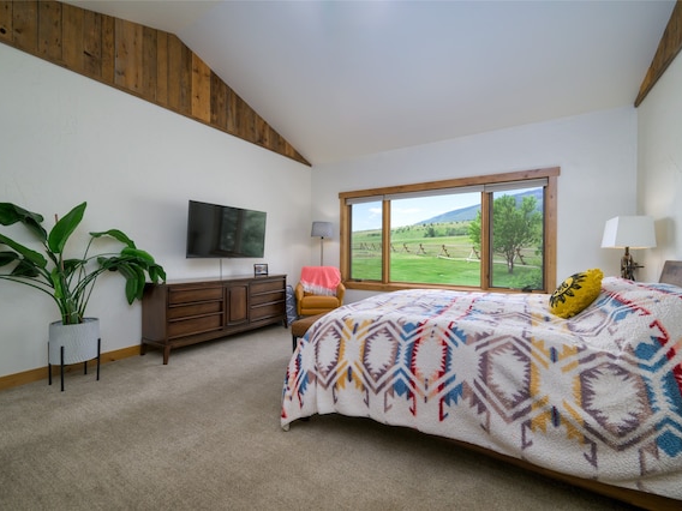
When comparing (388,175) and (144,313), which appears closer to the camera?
(144,313)

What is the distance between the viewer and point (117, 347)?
308cm

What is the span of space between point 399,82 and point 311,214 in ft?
8.47

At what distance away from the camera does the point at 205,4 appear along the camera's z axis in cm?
312

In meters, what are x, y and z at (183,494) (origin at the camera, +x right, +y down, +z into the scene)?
(-0.65, 0.99, 1.32)

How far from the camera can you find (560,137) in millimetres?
3631

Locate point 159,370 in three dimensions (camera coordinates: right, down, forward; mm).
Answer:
(-1597, 1005, 2806)

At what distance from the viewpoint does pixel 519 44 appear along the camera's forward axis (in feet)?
9.67

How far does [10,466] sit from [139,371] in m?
1.29

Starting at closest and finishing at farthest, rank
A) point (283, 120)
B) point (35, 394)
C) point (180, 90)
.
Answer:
point (35, 394), point (180, 90), point (283, 120)

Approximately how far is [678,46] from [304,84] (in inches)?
132

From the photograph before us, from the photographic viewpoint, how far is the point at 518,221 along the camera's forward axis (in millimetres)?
3958

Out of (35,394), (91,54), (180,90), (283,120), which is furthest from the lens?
(283,120)

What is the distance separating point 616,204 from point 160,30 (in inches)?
205

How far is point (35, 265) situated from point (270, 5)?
3023 millimetres

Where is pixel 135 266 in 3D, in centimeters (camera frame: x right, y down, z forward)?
(-183, 10, 284)

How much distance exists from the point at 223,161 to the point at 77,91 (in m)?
1.54

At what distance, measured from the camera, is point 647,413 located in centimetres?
113

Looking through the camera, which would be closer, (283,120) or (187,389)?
(187,389)

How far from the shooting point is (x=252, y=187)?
4.49 meters

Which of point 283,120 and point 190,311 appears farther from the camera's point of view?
point 283,120

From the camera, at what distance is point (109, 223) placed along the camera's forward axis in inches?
120

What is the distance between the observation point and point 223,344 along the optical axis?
356 centimetres
